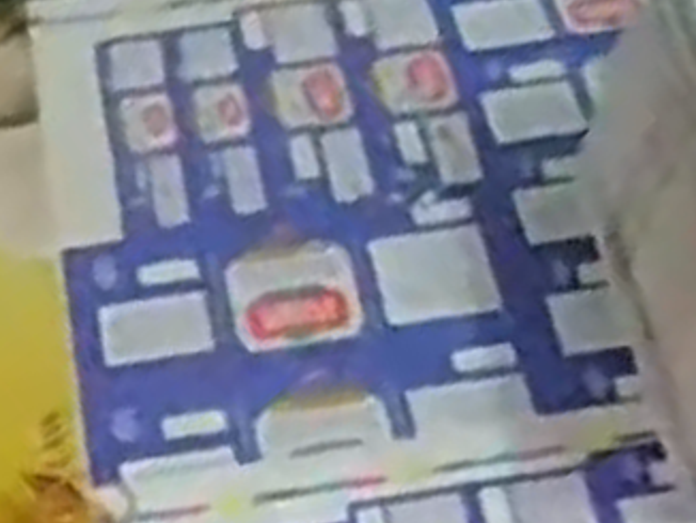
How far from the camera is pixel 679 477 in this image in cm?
64.8

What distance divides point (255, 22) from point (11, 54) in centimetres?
11.7

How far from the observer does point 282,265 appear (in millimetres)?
719

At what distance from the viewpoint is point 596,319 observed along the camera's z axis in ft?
2.308

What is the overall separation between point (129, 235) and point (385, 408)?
143 mm

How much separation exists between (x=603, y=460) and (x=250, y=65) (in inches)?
10.25

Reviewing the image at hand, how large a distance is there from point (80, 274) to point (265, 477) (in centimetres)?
13.0

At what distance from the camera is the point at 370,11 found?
805mm

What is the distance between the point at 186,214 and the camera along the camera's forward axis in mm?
735

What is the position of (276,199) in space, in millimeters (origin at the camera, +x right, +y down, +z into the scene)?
(-32, -27, 742)

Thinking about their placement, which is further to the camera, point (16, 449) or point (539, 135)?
point (539, 135)

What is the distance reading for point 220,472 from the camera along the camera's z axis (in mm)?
653

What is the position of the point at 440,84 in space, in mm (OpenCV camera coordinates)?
(42, -81, 780)

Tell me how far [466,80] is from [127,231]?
0.175m

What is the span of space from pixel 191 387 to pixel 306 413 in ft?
0.161

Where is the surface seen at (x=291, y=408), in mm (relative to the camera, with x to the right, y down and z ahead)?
(-23, 60, 671)

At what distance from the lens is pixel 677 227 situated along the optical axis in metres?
0.613

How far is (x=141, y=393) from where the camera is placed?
2.213 feet

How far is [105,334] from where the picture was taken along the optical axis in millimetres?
693
